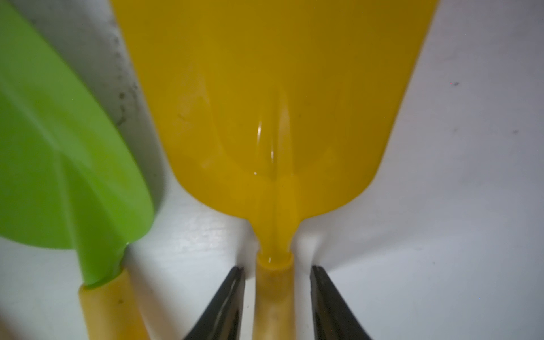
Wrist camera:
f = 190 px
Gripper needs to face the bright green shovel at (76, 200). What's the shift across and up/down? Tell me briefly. 76 mm left and 45 mm up should do it.
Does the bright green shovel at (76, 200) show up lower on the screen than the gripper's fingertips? No.
